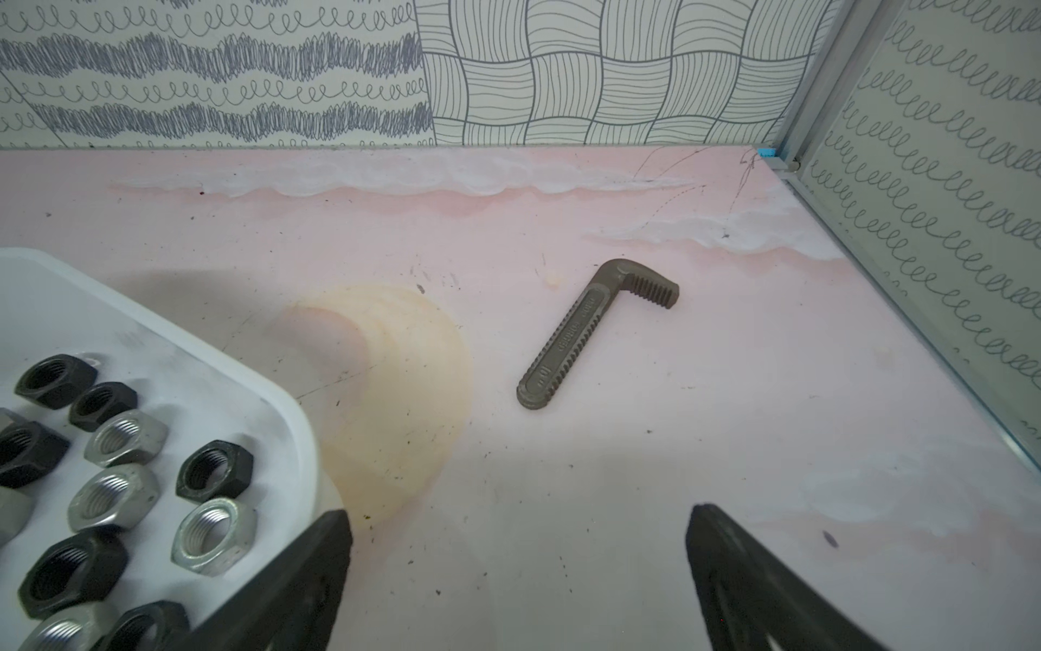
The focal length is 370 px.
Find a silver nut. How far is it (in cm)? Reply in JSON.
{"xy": [214, 534], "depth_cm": 15.4}
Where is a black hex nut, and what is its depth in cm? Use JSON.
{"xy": [214, 473], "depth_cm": 16.9}
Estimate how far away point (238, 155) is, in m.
0.366
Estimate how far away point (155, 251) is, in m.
0.272
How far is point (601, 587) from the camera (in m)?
0.142
